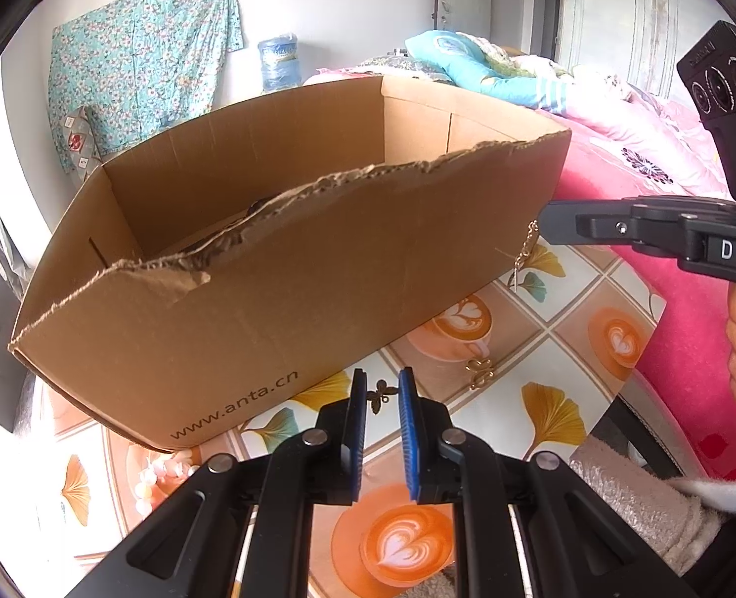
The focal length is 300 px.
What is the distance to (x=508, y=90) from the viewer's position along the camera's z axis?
1.722 feet

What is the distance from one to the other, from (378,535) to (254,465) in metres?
0.08

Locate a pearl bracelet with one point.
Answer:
[153,476]

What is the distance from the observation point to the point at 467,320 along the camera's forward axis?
18.3cm

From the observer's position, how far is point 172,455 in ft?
0.41

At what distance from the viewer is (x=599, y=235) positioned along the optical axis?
9.5cm

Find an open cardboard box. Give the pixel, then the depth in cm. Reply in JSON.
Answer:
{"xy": [289, 290], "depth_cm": 10.2}

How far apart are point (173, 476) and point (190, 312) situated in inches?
4.33

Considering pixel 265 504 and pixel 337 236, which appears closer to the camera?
pixel 265 504

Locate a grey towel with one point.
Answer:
[640,508]

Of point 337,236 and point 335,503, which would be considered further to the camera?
point 337,236

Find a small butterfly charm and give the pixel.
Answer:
(380, 397)

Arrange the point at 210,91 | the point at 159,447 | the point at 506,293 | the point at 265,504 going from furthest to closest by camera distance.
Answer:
the point at 210,91, the point at 506,293, the point at 159,447, the point at 265,504

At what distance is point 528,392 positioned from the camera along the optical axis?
147 millimetres

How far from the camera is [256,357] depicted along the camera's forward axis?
11.5 cm

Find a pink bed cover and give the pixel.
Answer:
(670, 316)

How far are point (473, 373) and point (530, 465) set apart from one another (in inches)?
3.91

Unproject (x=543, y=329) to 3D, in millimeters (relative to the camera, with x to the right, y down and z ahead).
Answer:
(115, 19, 175)

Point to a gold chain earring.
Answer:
(524, 253)

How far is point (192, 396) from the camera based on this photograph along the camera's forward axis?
0.11 meters

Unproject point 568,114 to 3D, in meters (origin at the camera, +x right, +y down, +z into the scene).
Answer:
(0.439, -0.416, 0.473)

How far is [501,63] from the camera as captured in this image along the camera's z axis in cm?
66.2

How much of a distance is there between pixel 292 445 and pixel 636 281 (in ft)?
0.98
